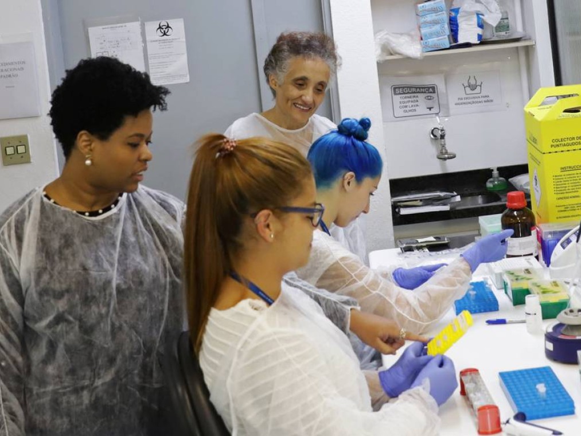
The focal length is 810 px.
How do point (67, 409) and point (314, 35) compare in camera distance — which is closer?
point (67, 409)

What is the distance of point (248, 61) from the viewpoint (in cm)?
342

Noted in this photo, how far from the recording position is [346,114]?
132 inches

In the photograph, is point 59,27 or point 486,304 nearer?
point 486,304

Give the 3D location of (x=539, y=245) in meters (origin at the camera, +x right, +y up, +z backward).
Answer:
(0.74, -0.08, -2.39)

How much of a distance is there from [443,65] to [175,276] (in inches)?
100

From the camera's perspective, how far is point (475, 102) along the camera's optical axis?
3.88 m

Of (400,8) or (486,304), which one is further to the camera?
(400,8)

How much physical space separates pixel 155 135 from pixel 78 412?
1.98m

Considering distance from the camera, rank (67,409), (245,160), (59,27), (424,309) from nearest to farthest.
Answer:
(245,160) < (67,409) < (424,309) < (59,27)

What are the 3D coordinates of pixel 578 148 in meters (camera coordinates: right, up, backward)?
(0.85, 0.20, -2.38)

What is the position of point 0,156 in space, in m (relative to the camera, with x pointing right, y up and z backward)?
(-1.11, 0.23, -3.14)

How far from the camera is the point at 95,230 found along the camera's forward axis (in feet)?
5.27

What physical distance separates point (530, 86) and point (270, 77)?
1577mm

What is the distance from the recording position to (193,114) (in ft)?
11.3

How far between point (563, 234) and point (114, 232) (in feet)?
4.26

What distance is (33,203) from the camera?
5.23 feet

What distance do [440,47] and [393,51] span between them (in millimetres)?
209

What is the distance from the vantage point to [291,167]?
131 centimetres

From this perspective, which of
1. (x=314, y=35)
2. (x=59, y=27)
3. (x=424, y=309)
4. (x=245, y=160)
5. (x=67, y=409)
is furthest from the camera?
(x=59, y=27)

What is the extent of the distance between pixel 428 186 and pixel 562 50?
0.88 metres

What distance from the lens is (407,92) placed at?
3866mm

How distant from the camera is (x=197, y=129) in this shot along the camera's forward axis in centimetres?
346
